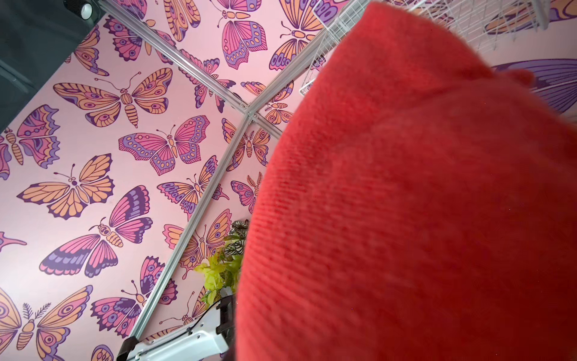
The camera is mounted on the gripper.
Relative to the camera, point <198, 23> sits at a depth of 0.586 meters.
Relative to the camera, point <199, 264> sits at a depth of 0.765 meters.
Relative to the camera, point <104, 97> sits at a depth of 0.652 meters.
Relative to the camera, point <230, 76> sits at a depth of 0.729 meters.
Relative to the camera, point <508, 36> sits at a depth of 0.322 meters.
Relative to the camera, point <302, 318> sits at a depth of 0.055 meters.
